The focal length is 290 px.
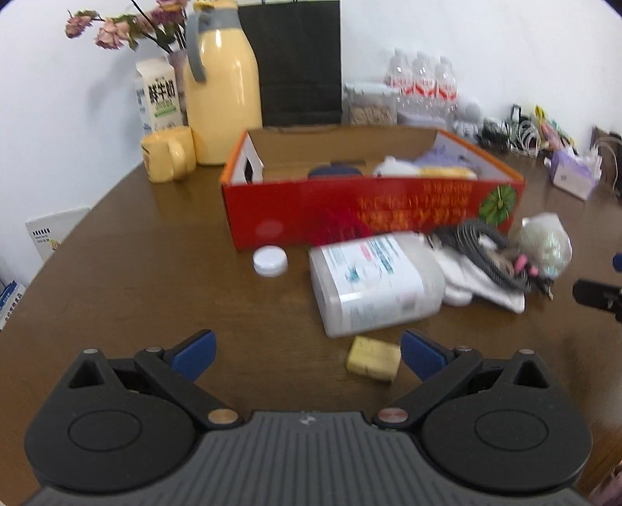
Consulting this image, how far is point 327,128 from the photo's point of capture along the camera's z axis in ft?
1.36

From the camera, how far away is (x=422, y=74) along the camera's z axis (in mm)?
575

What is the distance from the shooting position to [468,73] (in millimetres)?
584

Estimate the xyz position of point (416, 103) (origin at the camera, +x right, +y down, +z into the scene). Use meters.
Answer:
(0.262, -0.383, 0.602)

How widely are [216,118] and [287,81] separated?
19.6 centimetres

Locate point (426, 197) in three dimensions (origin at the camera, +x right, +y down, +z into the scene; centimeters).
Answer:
(11.0, -5.9, 25.4)

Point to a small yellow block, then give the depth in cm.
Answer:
[373, 358], 16.6 cm

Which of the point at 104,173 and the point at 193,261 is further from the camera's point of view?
the point at 104,173

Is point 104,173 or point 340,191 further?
point 104,173

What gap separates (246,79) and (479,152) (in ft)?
1.27

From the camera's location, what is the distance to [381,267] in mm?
186

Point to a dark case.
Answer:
(334, 171)

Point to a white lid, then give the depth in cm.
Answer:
[270,262], 24.6 cm

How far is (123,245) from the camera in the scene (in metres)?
0.30

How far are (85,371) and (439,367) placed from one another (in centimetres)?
12.5

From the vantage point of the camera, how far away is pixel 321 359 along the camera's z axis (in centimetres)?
18.2

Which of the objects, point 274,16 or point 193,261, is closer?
point 193,261

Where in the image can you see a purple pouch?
(443, 156)

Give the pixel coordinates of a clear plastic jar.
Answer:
[373, 284]

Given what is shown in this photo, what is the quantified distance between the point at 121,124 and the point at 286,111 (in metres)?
0.48

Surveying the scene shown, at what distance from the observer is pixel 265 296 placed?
227 millimetres

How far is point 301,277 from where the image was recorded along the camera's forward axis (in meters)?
0.24
